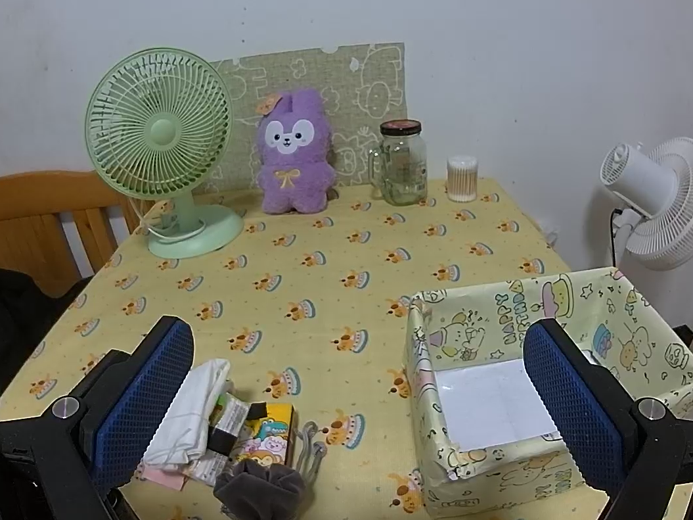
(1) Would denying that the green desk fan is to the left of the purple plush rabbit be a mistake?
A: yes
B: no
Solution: A
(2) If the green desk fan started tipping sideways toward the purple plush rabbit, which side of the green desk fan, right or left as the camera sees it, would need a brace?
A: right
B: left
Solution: A
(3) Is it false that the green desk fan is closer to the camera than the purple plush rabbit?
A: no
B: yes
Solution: A
